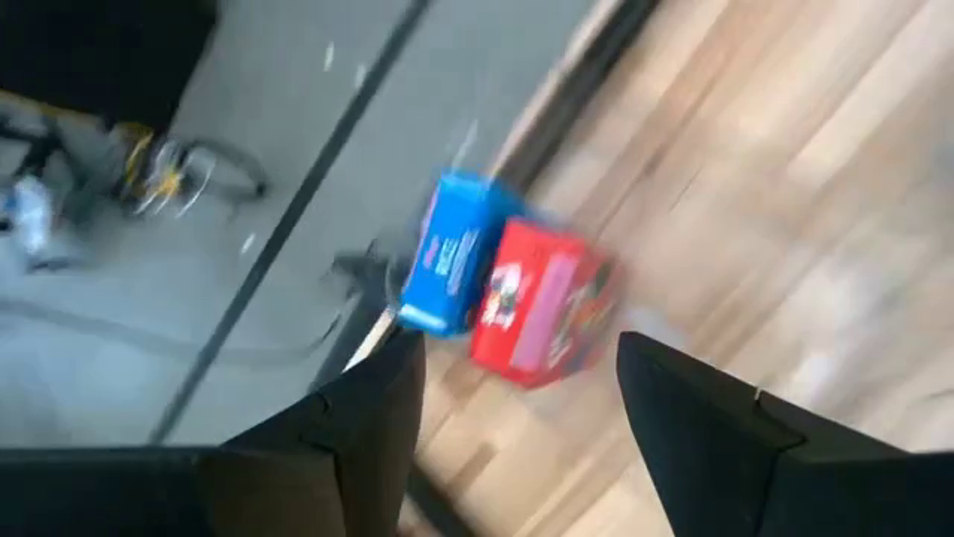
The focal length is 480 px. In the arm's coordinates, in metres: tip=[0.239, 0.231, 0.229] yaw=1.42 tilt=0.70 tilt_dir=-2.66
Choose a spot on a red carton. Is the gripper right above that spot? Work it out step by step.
Red carton: pixel (540, 311)
Going straight down, the gripper lands at: (657, 362)
Gap right in the picture ≈ -0.034 m
Gap up in the picture ≈ 0.022 m
Picture right, in the arm's axes = (cos(yaw), sin(yaw)) = (cos(1.42), sin(1.42)) = (0.150, 0.989)
Picture up, in the arm's axes = (-sin(yaw), cos(yaw)) = (-0.989, 0.150)
Move = gap right × picture right + gap up × picture up = -0.034 × (0.150, 0.989) + 0.022 × (-0.989, 0.150) = (-0.027, -0.030) m
Goal = tip + move = (0.239, 0.231) + (-0.027, -0.030) = (0.212, 0.201) m
Length of the move = √((-0.027)² + (-0.030)²) = 0.040 m
Lined up (within 0.02 m)? 0.040 ≥ 0.02, so no
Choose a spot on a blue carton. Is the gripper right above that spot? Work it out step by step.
Blue carton: pixel (452, 255)
Going straight down, the gripper lands at: (657, 362)
Gap right in the picture ≈ -0.075 m
Gap up in the picture ≈ 0.051 m
Picture right, in the arm's axes = (cos(yaw), sin(yaw)) = (cos(1.42), sin(1.42)) = (0.150, 0.989)
Picture up, in the arm's axes = (-sin(yaw), cos(yaw)) = (-0.989, 0.150)
Move = gap right × picture right + gap up × picture up = -0.075 × (0.150, 0.989) + 0.051 × (-0.989, 0.150) = (-0.062, -0.067) m
Goal = tip + move = (0.239, 0.231) + (-0.062, -0.067) = (0.177, 0.164) m
Length of the move = √((-0.062)² + (-0.067)²) = 0.091 m
Lined up (within 0.02 m)? 0.091 ≥ 0.02, so no
